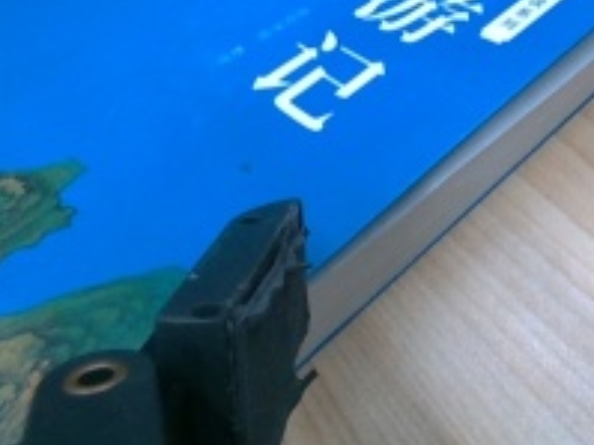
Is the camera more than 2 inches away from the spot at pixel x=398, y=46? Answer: yep
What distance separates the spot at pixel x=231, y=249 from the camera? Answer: 3.4 inches
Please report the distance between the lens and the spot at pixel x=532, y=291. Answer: 6.1 inches
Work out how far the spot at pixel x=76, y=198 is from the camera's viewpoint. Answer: 5.2 inches
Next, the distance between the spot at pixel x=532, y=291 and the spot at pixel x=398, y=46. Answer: 2.7 inches
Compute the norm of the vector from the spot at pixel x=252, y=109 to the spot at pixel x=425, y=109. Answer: 1.5 inches
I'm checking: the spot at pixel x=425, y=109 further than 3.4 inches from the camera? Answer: yep
